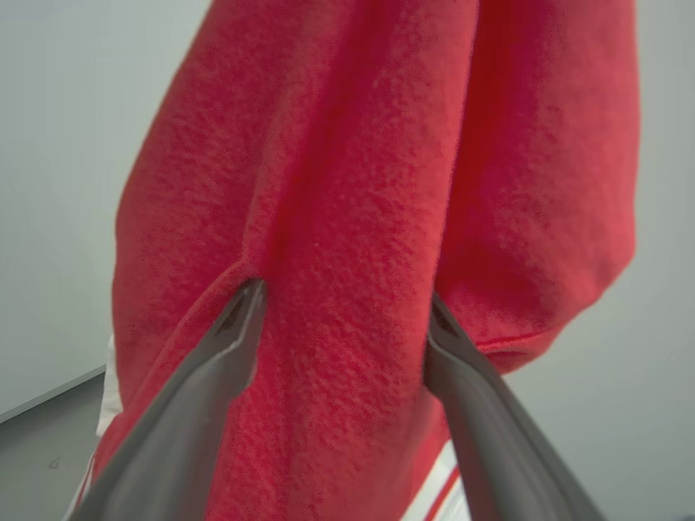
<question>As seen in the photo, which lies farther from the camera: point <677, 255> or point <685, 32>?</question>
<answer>point <677, 255></answer>
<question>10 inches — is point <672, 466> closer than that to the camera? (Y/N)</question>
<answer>N</answer>
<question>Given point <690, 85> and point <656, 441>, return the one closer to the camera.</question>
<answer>point <690, 85></answer>
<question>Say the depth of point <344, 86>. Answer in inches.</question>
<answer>about 3.4 inches</answer>
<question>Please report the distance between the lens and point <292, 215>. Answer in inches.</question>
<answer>about 3.7 inches</answer>
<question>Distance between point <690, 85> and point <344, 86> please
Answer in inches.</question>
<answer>about 20.4 inches</answer>
